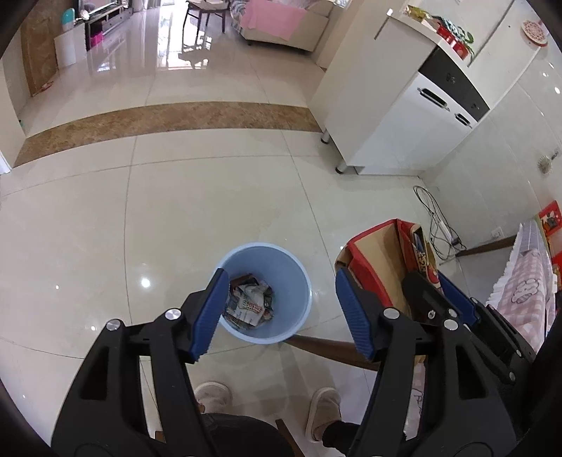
which of point (362, 191) and the light blue trash bin at (299, 274) does the camera see from farther away
=> point (362, 191)
Seen from the camera, which is farther off, point (201, 103) or point (328, 32)?
=> point (328, 32)
Please report the distance between the lens and point (258, 51). (Unit: m)
=> 1.7 m
Given point (277, 382) and point (285, 50), return the one closer to the camera.
=> point (277, 382)
depth from camera for point (228, 45)
(Unit: m)
=> 1.7 m
